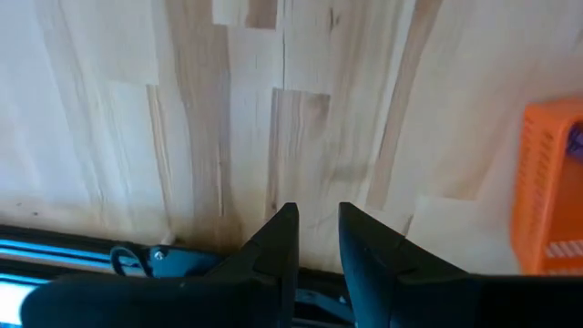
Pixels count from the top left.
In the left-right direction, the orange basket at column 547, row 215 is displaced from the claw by 149 millimetres to the right.
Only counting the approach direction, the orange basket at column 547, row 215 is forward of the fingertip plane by 66 millimetres.
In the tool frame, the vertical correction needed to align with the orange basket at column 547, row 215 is 36 millimetres down.
